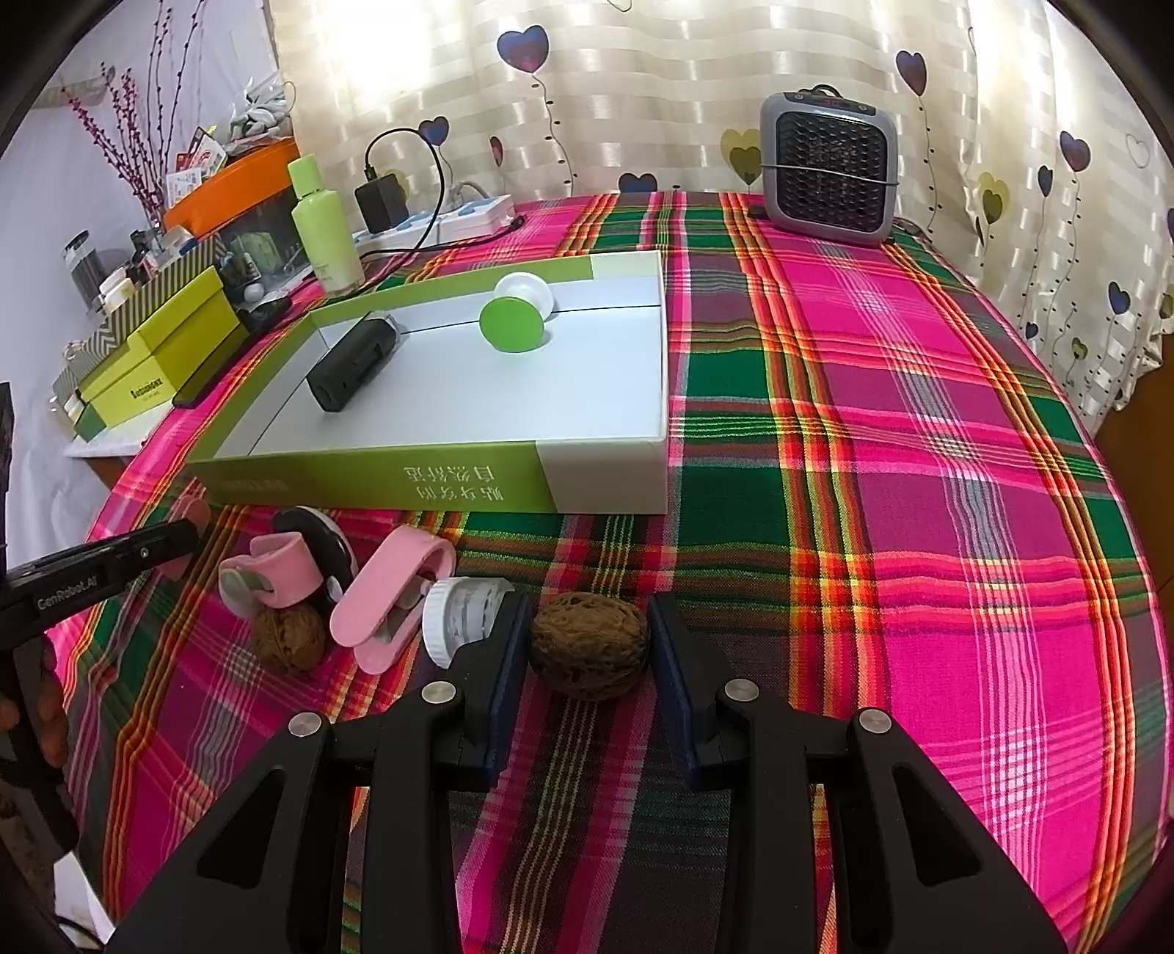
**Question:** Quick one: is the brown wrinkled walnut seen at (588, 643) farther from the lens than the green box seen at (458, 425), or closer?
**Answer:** closer

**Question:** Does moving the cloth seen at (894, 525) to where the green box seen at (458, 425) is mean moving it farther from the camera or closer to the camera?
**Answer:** farther

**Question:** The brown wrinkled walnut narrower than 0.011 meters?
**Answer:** no

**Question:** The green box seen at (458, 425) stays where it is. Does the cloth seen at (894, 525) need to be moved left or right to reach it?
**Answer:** left

